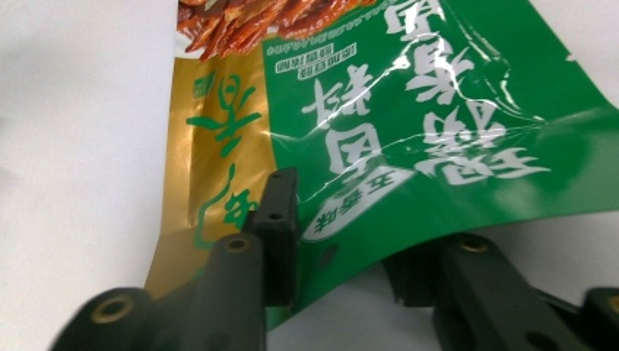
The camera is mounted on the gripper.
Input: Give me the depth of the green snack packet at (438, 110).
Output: Roughly 9.9 centimetres
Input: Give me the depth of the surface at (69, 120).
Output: Roughly 19.4 centimetres
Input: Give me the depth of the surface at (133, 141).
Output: Roughly 16.9 centimetres
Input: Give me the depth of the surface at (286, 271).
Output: Roughly 7.8 centimetres
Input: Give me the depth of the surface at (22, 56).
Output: Roughly 24.7 centimetres
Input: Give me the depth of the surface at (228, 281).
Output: Roughly 6.1 centimetres
